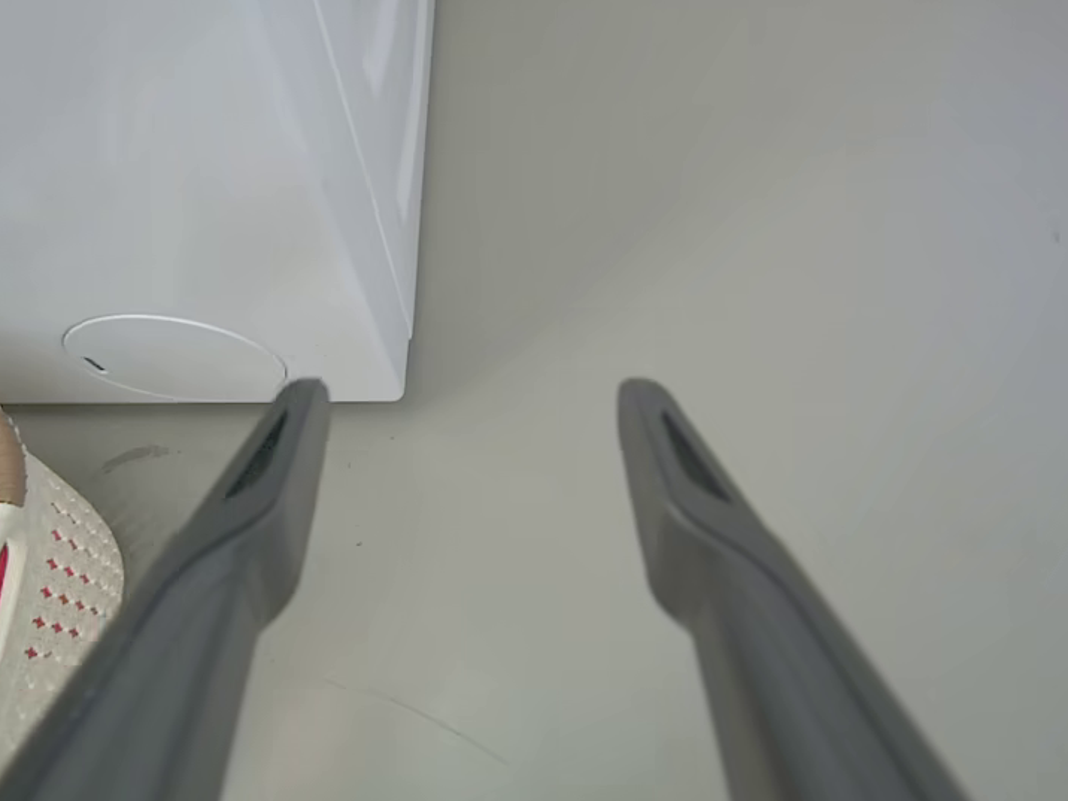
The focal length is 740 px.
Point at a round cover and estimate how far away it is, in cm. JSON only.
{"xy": [172, 357], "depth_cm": 39.7}
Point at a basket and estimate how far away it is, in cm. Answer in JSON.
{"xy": [3, 443], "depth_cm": 31.8}
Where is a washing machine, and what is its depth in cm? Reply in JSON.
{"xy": [105, 129], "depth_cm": 24.4}
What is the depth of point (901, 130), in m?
0.55
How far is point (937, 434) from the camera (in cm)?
44.0
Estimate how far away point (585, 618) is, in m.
0.41
